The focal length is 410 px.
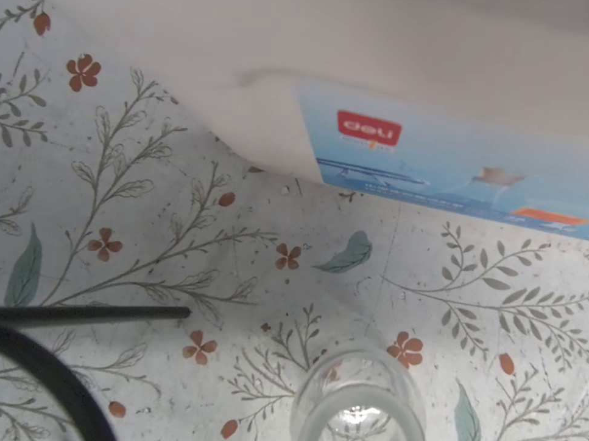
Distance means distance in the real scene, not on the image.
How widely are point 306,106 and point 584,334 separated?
16.9 centimetres

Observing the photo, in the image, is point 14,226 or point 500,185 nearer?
point 500,185

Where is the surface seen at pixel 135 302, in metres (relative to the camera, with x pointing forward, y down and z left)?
(0.200, 0.035, 0.069)

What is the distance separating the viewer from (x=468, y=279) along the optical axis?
0.595 ft

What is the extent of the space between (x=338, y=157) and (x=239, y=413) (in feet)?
0.39

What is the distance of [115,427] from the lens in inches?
7.53

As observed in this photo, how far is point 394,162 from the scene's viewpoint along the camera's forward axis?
118mm

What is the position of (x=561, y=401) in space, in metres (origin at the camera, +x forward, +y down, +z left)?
(0.166, 0.078, -0.122)

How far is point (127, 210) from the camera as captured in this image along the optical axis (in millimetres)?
208

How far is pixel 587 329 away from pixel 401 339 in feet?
0.29

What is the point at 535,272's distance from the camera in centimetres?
17.7

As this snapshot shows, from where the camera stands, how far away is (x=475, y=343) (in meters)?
0.18

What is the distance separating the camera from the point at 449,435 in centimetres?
17.1

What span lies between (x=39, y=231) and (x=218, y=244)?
0.08 meters

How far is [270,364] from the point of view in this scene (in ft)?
0.61

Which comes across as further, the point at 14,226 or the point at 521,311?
the point at 14,226

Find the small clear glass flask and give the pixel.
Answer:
(357, 424)

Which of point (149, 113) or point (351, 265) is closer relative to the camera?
point (351, 265)
